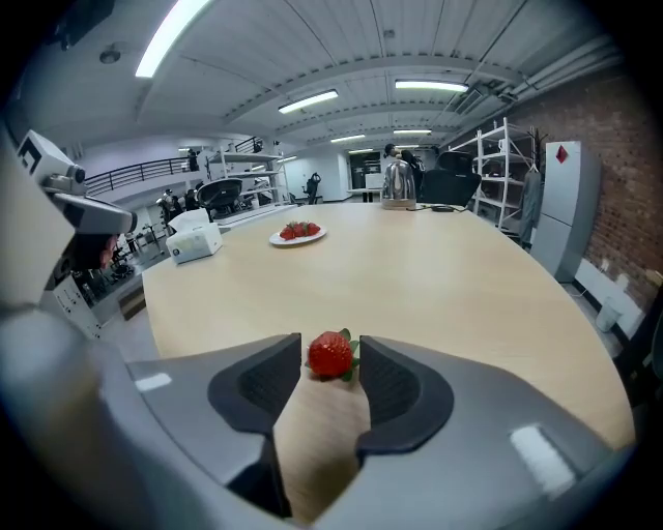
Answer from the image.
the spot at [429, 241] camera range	29.7 cm.
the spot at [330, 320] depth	15.1 cm.
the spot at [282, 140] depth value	419.8 cm.
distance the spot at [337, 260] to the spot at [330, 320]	13.1 cm.
